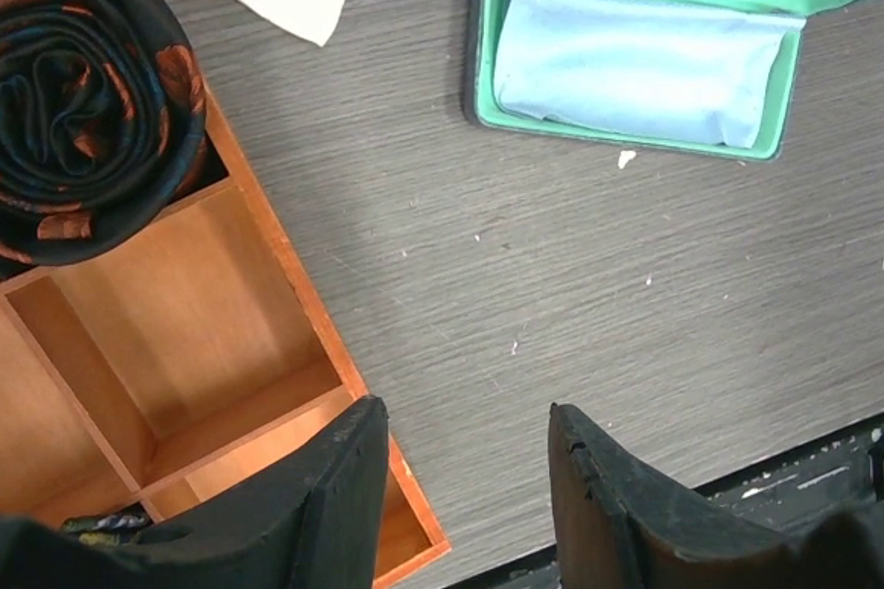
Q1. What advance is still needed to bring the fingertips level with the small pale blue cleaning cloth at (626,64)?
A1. 20.4 cm.

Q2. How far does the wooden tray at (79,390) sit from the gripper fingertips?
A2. 15.6 cm.

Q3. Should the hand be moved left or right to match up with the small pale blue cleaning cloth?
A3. Right.

